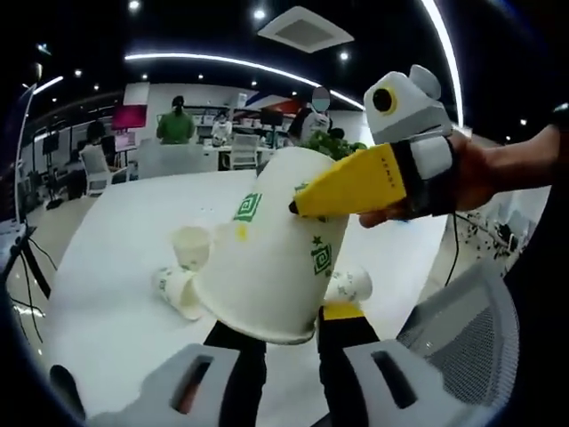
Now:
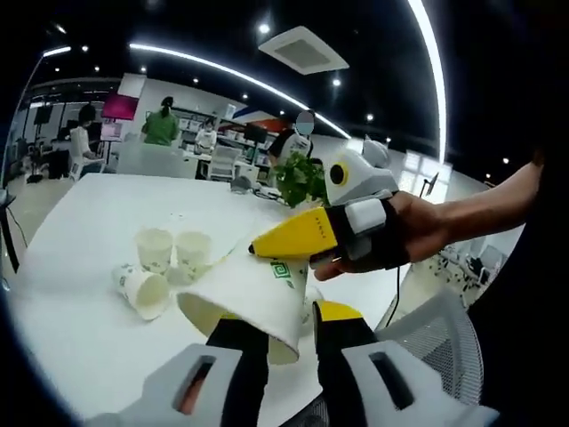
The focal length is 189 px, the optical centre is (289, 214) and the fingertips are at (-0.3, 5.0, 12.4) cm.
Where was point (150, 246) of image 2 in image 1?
[187, 245]
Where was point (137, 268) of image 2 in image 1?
[176, 269]
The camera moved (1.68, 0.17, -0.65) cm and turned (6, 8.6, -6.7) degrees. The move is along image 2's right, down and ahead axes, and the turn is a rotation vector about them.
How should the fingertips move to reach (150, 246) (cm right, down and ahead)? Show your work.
In image 1: (187, 245)
Lens distortion: too large to triangulate
Depth: about 24.1 cm
Right of the camera: about -22.6 cm
Down from the camera: about 5.3 cm
From the fingertips = (right, down, depth) - fingertips = (-22.6, 5.3, 24.1) - (-0.3, 5.0, 12.4) = (-22.3, 0.3, 11.7) cm
Between the fingers? no
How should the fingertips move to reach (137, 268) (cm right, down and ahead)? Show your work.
In image 1: (176, 269)
Lens distortion: too large to triangulate
Depth: about 20.6 cm
Right of the camera: about -23.1 cm
Down from the camera: about 8.2 cm
From the fingertips = (right, down, depth) - fingertips = (-23.1, 8.2, 20.6) - (-0.3, 5.0, 12.4) = (-22.8, 3.2, 8.2) cm
Between the fingers? no
